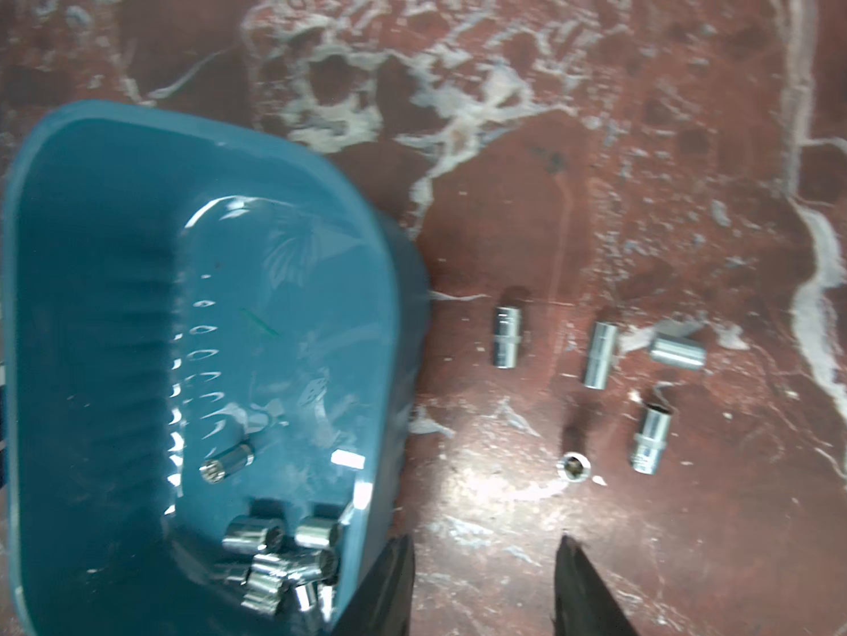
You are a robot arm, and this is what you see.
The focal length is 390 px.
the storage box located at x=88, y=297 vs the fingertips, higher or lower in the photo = Higher
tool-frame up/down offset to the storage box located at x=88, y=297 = Up 1.0 in
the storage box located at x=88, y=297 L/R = Left
